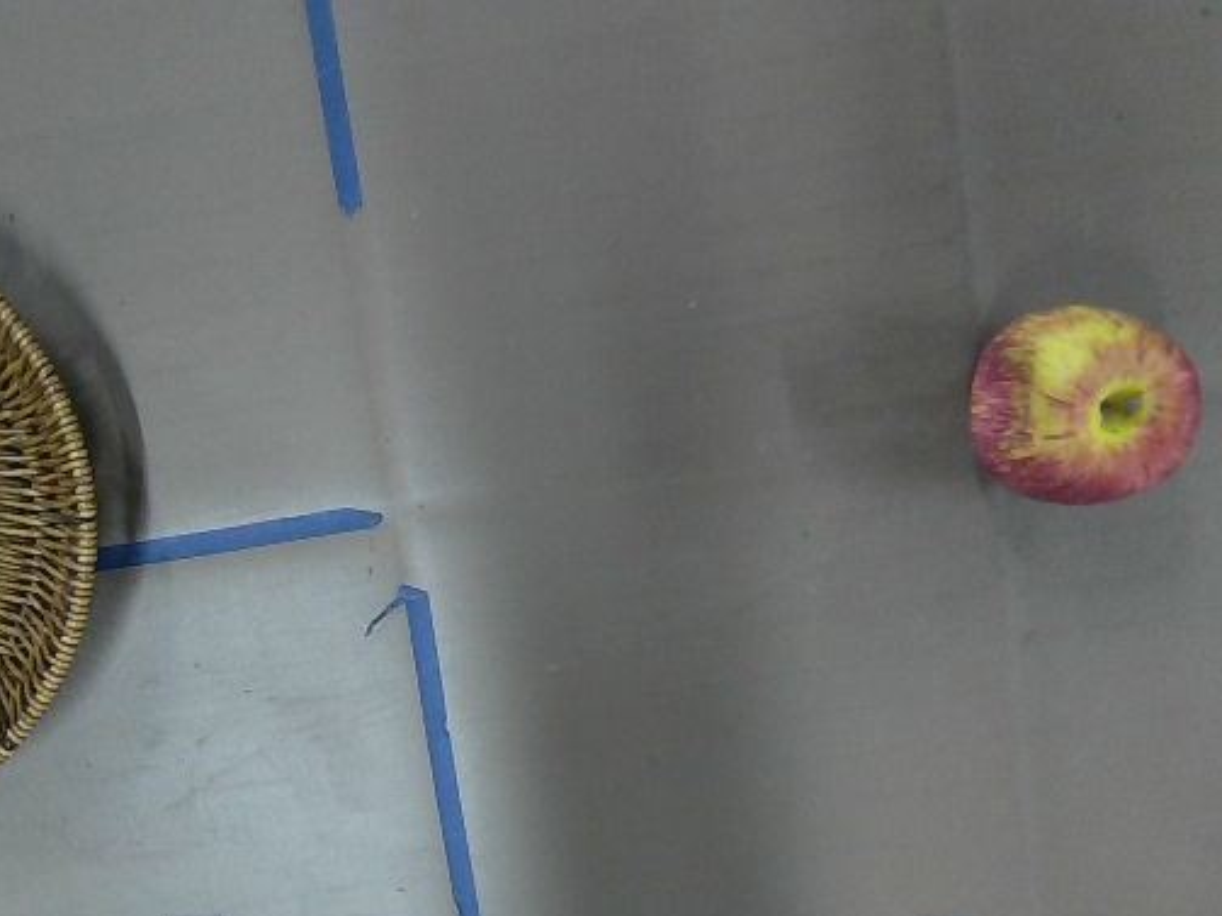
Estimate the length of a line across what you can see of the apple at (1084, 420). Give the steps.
Actual size ≈ 6.9 cm
Edges: (1084, 307), (1084, 504)
Size in the image = 504 - 307 = 197 px
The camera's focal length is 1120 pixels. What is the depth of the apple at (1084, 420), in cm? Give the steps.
Depth = focal length × actual size / size in the image = 1120 × 6.9 / 197 = 39.2 cm
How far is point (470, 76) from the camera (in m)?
0.44
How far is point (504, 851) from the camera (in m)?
0.47
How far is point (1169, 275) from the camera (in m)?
0.44
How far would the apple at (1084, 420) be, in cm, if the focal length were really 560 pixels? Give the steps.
Depth = focal length × actual size / size in the image = 560 × 6.9 / 197 = 19.6 cm
